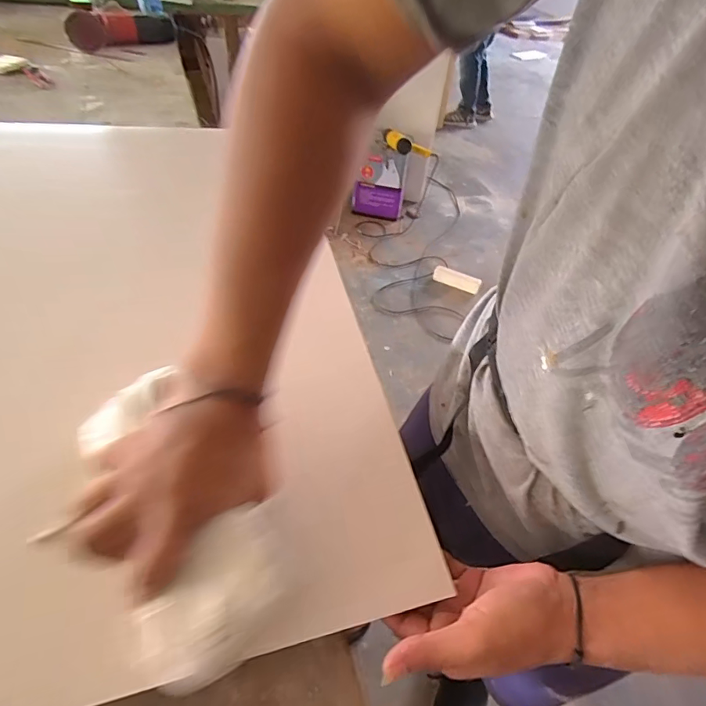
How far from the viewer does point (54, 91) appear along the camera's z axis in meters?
0.970

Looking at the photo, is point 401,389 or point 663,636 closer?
point 663,636

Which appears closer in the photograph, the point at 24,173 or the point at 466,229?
the point at 24,173

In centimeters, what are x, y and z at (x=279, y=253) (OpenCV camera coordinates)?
(-4.3, -6.0, 27.6)

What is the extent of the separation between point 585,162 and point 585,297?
60 mm

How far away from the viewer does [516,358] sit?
291 millimetres

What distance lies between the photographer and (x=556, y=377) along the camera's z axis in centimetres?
23.6

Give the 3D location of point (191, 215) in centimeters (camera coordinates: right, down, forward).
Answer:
(-33.5, -28.9, 97.1)

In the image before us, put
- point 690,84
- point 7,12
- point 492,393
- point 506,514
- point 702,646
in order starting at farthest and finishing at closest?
point 7,12
point 506,514
point 492,393
point 702,646
point 690,84

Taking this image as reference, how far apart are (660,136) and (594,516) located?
0.238m

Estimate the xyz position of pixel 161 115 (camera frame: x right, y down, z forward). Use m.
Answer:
(-0.379, -0.476, 0.921)

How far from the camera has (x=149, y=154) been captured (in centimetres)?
81.6

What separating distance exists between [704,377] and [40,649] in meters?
0.371

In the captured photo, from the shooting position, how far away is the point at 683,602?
0.894ft

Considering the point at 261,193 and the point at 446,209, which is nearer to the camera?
the point at 261,193

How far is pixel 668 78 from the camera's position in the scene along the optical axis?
0.429 feet

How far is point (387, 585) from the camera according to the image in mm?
318

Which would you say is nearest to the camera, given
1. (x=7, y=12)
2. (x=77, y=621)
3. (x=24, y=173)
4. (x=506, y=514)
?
(x=77, y=621)

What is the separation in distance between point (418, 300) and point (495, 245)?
0.531 m

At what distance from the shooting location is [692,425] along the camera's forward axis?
178 mm

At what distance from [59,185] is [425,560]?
0.886 meters

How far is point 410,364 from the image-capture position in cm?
158.5

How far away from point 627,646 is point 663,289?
0.764 feet
